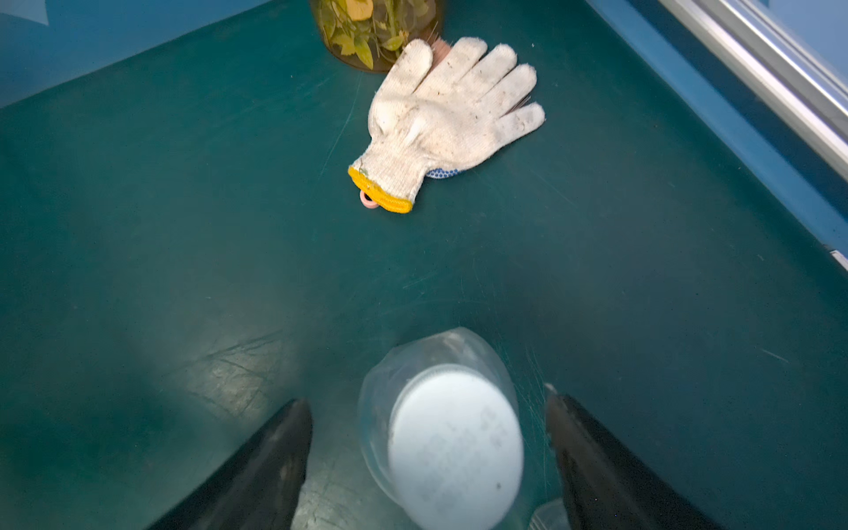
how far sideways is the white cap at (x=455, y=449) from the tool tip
0.3 inches to the right

